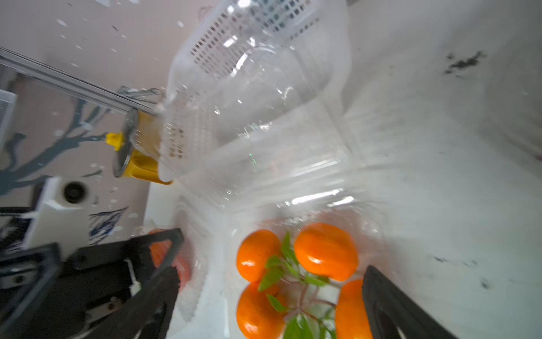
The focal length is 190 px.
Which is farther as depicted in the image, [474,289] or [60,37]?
[60,37]

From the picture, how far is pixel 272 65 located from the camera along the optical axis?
1.153 ft

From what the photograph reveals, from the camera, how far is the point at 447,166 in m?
0.178

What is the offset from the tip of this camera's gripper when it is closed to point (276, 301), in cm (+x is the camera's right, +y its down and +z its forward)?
(0.7, 9.4, 12.5)

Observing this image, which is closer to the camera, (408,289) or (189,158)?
(408,289)

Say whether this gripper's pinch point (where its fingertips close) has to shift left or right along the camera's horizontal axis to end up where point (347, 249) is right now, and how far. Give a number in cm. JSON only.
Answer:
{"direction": "right", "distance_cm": 7.3}

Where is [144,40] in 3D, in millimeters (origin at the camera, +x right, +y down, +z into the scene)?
(-281, -266, 427)

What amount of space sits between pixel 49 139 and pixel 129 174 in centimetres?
32.0

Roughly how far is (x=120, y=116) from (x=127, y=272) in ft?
2.064

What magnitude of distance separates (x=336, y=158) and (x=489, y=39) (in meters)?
0.170

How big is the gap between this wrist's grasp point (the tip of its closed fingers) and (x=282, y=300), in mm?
168

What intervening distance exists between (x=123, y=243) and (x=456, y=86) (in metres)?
0.386

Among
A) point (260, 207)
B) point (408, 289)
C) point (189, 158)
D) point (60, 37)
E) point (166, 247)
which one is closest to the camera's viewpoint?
point (408, 289)

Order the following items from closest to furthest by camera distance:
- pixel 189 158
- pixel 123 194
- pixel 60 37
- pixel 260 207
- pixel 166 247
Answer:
pixel 166 247, pixel 260 207, pixel 189 158, pixel 60 37, pixel 123 194

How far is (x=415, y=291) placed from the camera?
0.579 feet

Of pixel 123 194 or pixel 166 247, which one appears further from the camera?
pixel 123 194

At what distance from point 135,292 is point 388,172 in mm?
317

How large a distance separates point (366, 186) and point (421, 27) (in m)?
0.177

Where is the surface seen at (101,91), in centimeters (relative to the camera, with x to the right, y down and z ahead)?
(-53.0, -22.4, 59.7)

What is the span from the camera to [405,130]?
0.205m

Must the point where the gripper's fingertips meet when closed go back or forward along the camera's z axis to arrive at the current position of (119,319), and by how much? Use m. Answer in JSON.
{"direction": "back", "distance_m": 0.032}

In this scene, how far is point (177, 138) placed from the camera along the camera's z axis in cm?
37.7

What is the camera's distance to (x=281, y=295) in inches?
9.22

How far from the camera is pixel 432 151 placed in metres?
0.187

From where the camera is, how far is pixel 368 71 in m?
0.242

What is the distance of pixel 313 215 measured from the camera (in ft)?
0.837

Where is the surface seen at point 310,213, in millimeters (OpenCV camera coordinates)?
(55, 58, 258)
